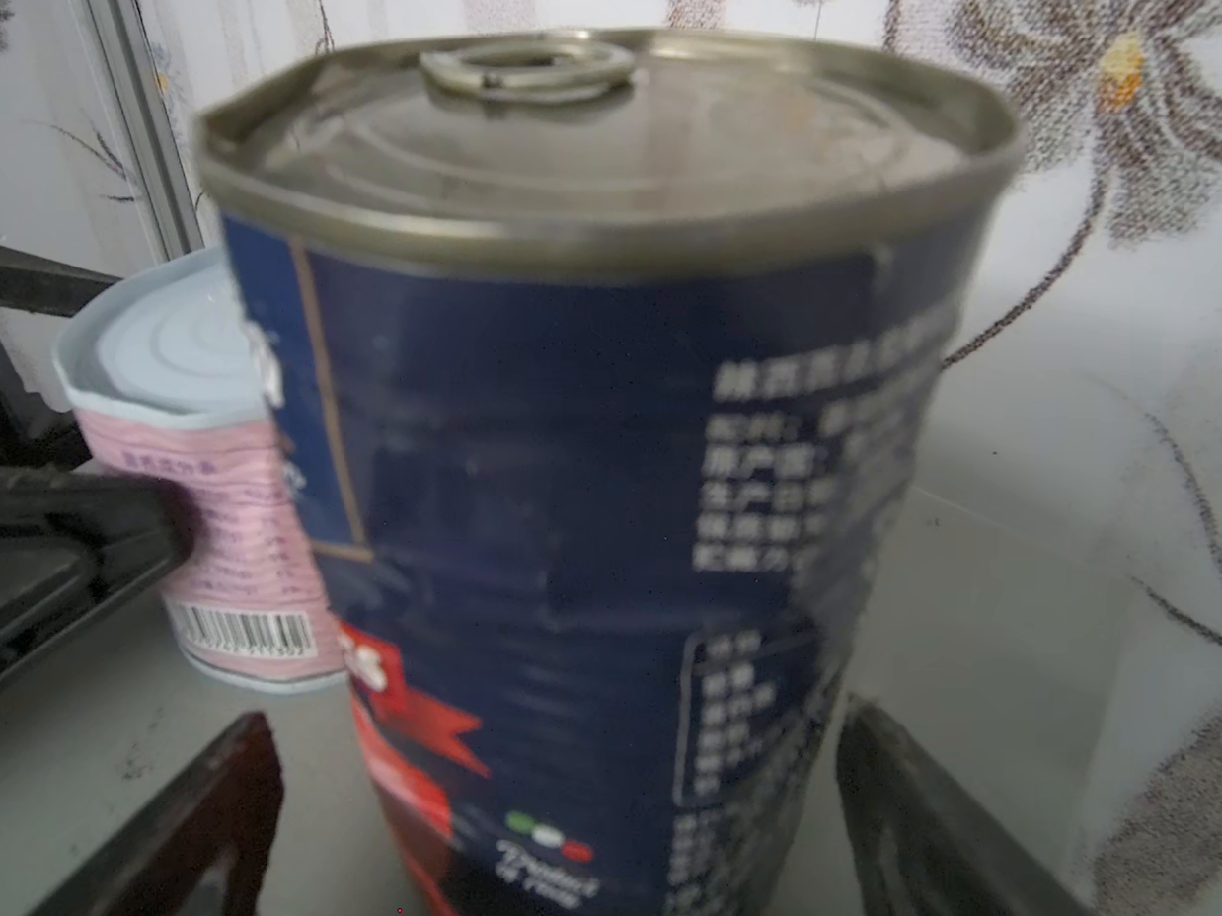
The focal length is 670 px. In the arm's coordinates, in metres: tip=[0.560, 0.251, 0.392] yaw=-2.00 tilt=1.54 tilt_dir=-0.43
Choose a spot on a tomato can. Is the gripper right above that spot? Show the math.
Tomato can: pixel (607, 468)
Going straight down, the gripper lands at: (550, 866)
Gap right in the image ≈ 0.005 m
Gap up in the image ≈ -0.021 m (as if seen from straight overhead; perspective puts the point's pixel above the landing spot)
Image right, in the arm's axes = (cos(yaw), sin(yaw)) = (cos(-2.00), sin(-2.00)) = (-0.416, -0.909)
Image up, in the arm's axes = (-sin(yaw), cos(yaw)) = (0.909, -0.416)
Move = gap right × image right + gap up × image up = 0.005 × (-0.416, -0.909) + (-0.021) × (0.909, -0.416) = (-0.021, 0.004) m
New position = tip + move = (0.560, 0.251) + (-0.021, 0.004) = (0.539, 0.255) m
Distance to move = √((-0.021)² + 0.004²) = 0.021 m
Lined up (within 0.02 m)? 0.021 ≥ 0.02, so no
